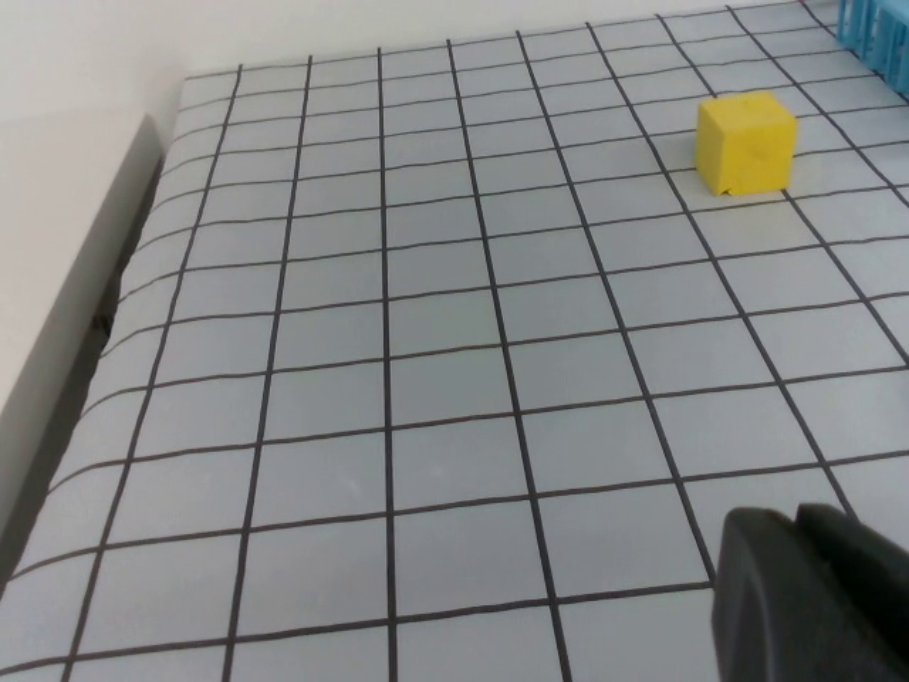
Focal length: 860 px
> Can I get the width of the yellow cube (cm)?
4.7
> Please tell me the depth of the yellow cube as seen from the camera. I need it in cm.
40.6
